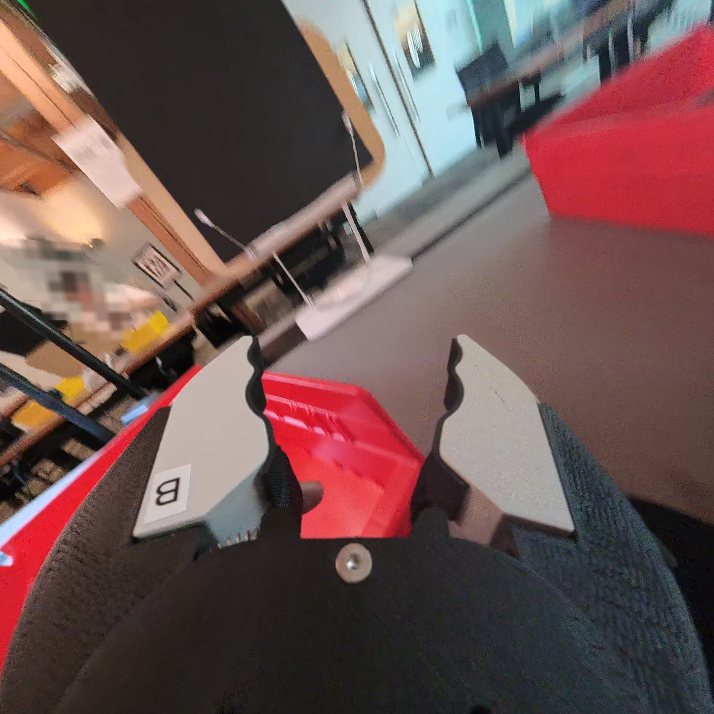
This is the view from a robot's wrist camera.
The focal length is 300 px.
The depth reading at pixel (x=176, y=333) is 5.1 feet.
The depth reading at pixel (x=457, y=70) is 7.9 feet.
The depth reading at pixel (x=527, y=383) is 0.7 feet.
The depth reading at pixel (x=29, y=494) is 7.5 feet.
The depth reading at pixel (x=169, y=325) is 6.0 feet.
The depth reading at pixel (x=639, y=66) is 1.1 feet.
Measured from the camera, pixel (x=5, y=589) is 0.8 feet away.
